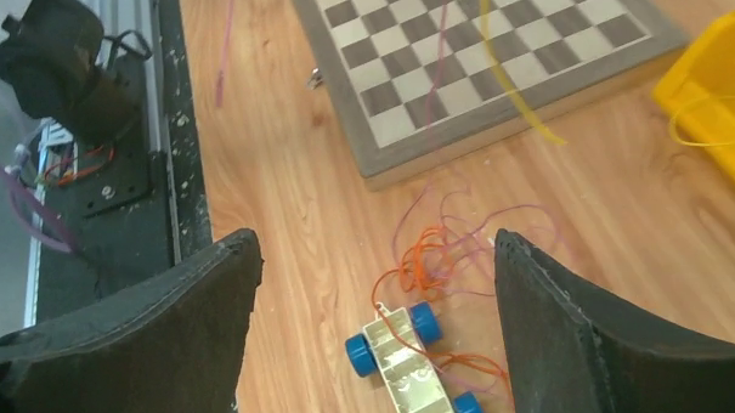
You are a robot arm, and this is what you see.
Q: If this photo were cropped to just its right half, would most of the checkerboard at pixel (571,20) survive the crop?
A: Yes.
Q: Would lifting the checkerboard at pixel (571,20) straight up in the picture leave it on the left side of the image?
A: No.
